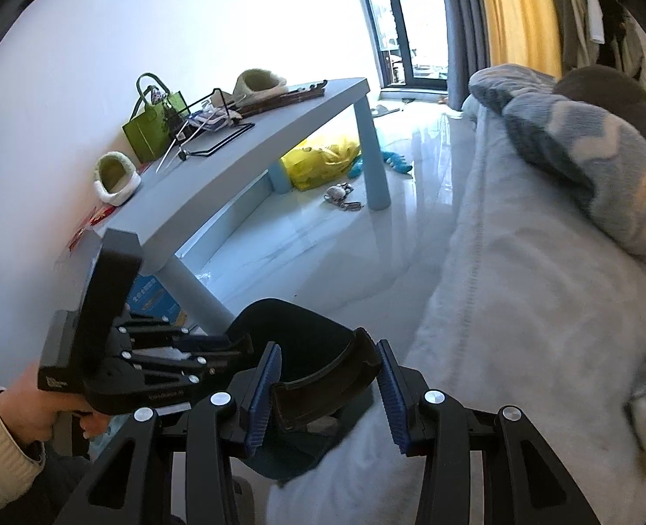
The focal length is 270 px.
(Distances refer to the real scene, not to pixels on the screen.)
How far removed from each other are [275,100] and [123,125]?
45.3 centimetres

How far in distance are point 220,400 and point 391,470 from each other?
0.355 feet

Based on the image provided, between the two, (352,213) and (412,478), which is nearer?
(412,478)

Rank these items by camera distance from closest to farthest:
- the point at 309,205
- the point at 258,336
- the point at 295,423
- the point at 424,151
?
the point at 295,423 → the point at 258,336 → the point at 309,205 → the point at 424,151

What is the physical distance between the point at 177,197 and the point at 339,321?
18.96 inches

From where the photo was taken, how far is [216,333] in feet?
1.44

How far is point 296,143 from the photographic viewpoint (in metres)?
0.46

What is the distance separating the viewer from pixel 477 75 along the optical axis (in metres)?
0.54

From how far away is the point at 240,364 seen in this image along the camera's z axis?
8.83 inches

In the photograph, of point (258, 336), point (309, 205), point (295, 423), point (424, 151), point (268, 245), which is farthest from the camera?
point (424, 151)

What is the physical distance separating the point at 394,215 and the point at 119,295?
2.834ft

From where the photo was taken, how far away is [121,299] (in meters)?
0.12

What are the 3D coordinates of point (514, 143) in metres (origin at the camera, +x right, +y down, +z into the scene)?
(0.230, -0.148, 0.242)

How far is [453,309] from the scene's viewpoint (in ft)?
0.57

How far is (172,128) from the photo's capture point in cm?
59.7

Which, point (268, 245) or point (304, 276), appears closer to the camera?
point (304, 276)

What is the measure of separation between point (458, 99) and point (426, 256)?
1362mm

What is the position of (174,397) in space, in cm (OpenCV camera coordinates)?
(-9.8, 8.7, 14.1)

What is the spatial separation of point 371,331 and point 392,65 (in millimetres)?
2179

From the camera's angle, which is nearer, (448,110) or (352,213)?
(352,213)

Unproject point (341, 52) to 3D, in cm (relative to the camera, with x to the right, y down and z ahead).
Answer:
(10.9, -136.0, 134.5)

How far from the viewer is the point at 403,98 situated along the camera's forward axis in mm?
1776

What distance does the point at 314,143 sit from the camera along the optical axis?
1053mm
